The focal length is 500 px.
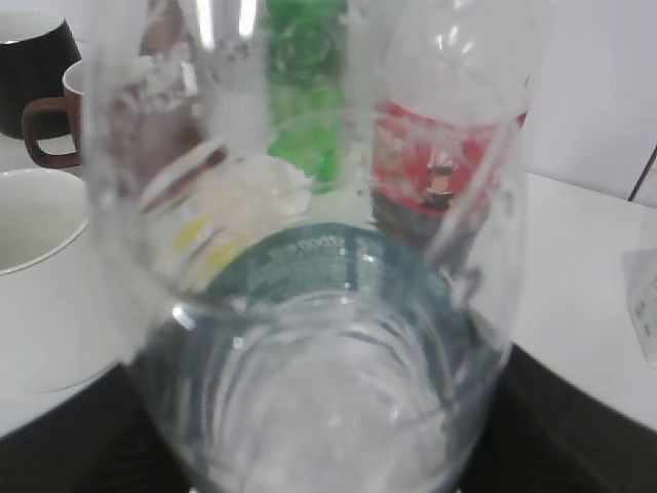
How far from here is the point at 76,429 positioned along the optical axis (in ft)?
0.225

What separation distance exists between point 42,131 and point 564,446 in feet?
1.532

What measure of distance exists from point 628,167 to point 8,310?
39.8cm

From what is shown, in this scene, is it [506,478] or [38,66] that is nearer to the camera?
[506,478]

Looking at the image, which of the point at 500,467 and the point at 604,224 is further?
the point at 604,224

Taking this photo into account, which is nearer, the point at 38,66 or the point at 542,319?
the point at 542,319

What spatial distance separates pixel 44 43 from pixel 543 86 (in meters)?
0.384

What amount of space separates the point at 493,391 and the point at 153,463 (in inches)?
2.03

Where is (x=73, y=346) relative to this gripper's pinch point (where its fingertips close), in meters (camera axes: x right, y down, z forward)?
(-0.128, 0.034, 0.134)

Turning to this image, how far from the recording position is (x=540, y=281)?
315mm

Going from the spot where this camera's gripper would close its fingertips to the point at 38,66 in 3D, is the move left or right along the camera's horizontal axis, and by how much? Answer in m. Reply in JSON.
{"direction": "left", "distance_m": 0.234}

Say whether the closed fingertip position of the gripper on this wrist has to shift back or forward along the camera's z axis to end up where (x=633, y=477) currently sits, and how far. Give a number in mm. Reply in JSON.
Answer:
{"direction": "back", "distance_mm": 66}

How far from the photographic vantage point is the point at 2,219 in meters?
0.258

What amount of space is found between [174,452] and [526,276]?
0.278m

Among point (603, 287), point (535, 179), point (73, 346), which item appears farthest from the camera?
point (535, 179)

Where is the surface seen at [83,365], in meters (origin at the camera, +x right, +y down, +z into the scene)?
(-0.129, 0.072, 0.265)

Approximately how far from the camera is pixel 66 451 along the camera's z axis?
6.3 centimetres

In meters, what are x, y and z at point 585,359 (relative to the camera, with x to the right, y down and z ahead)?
(0.139, 0.072, 0.277)

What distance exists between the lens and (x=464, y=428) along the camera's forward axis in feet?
0.294

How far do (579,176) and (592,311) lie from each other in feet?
0.440

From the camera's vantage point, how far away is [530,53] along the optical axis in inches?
14.20

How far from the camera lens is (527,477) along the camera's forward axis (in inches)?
2.46

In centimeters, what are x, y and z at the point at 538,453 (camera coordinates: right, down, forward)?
(2.5, 2.7, 6.2)

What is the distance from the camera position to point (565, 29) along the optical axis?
0.341 meters

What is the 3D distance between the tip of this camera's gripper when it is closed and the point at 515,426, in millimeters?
59

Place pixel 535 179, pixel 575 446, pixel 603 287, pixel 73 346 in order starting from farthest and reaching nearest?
1. pixel 535 179
2. pixel 603 287
3. pixel 73 346
4. pixel 575 446

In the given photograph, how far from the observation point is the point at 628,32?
12.73 inches
